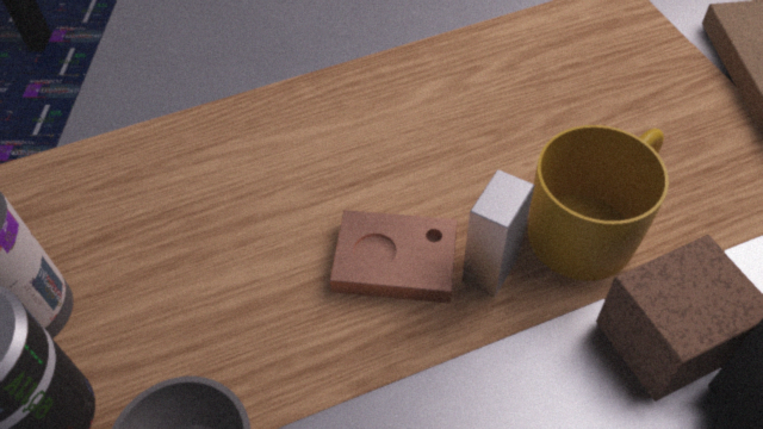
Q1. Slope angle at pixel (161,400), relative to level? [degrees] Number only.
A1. 70

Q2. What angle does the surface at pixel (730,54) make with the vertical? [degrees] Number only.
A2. 1

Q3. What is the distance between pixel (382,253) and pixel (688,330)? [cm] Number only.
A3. 20.0

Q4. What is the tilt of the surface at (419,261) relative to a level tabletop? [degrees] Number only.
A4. 0

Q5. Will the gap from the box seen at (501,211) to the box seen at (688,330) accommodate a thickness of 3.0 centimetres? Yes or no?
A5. Yes

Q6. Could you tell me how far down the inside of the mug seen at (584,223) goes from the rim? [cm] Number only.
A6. 7.0

